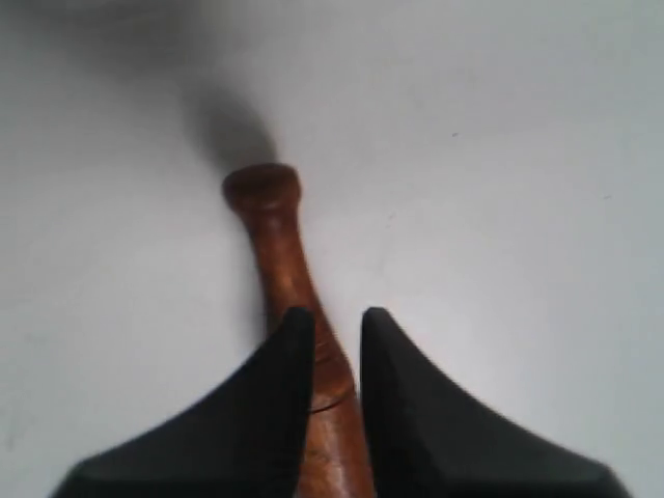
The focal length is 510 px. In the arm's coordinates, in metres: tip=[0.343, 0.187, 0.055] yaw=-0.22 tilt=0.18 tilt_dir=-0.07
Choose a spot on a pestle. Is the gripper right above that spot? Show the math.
Pestle: pixel (272, 233)
Where the gripper would land: (308, 285)
Gap right in the picture ~ -0.011 m
Gap up in the picture ~ 0.019 m
Picture right, in the arm's axes = (cos(yaw), sin(yaw)) = (cos(-0.22), sin(-0.22)) = (0.976, -0.218)
Picture up, in the arm's axes = (-sin(yaw), cos(yaw)) = (0.218, 0.976)
Move = gap right * picture right + gap up * picture up = -0.011 * (0.976, -0.218) + 0.019 * (0.218, 0.976) = (-0.007, 0.021) m
Goal = tip + move = (0.343, 0.187) + (-0.007, 0.021) = (0.336, 0.208) m
Distance to move = sqrt((-0.007)**2 + 0.021**2) = 0.022 m
Lined up (within 0.02 m)? 0.022 >= 0.02, so no
